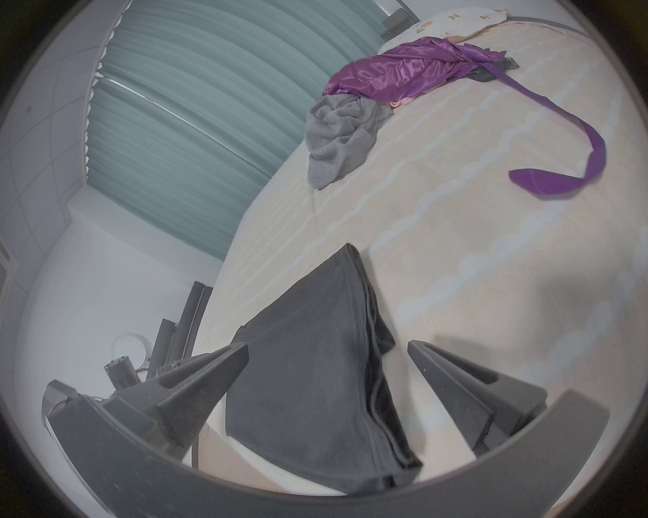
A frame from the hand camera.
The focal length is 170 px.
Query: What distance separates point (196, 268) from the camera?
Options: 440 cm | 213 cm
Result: 213 cm
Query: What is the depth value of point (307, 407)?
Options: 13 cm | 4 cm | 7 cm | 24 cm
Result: 13 cm
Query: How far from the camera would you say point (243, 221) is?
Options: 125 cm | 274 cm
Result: 125 cm
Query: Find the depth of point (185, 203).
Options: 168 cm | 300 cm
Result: 168 cm
